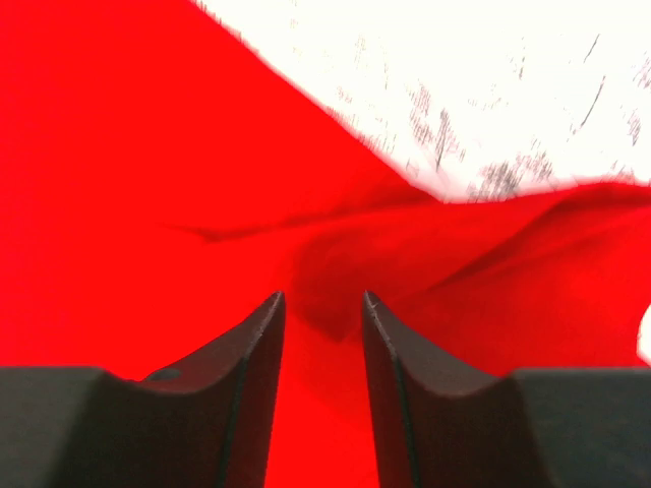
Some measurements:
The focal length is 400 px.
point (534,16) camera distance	14cm.
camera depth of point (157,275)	21cm.
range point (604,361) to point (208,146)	19cm.
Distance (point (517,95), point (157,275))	18cm.
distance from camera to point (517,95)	15cm.
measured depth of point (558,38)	14cm.
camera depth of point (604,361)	16cm.
